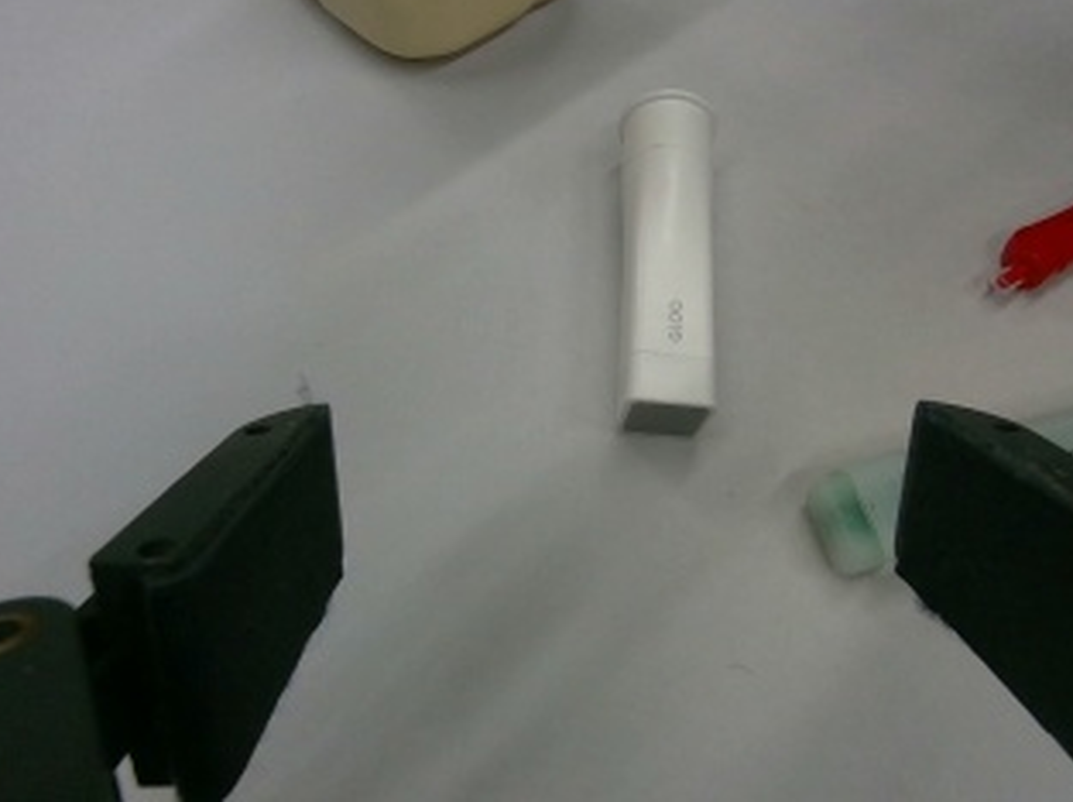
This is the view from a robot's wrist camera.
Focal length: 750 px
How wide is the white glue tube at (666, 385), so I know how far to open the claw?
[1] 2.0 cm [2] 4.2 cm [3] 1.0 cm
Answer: 1
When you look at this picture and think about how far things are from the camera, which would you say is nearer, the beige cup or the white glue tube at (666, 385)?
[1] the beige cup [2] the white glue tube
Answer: 2
